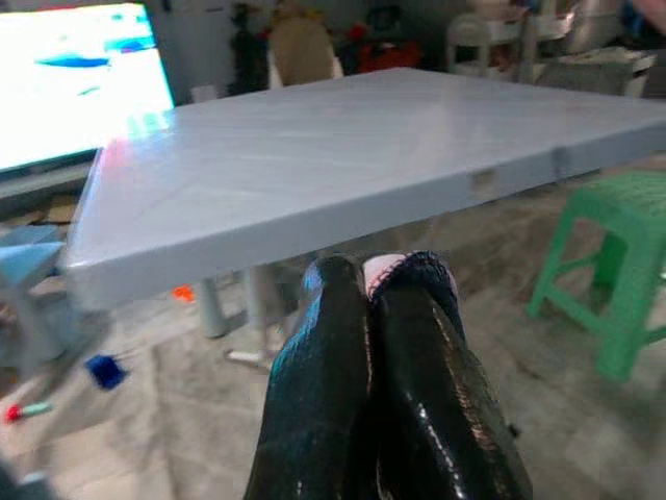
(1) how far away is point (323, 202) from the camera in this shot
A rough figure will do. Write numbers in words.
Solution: forty-one centimetres
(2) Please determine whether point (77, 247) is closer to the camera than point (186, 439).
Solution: yes
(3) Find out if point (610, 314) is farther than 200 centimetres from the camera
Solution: no
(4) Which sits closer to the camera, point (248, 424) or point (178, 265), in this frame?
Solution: point (178, 265)
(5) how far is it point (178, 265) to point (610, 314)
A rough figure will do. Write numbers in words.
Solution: one hundred four centimetres
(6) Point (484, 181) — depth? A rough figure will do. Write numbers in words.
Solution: forty-six centimetres
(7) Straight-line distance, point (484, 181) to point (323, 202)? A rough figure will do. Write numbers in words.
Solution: nineteen centimetres
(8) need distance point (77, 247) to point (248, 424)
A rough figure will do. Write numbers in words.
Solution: seventy-seven centimetres
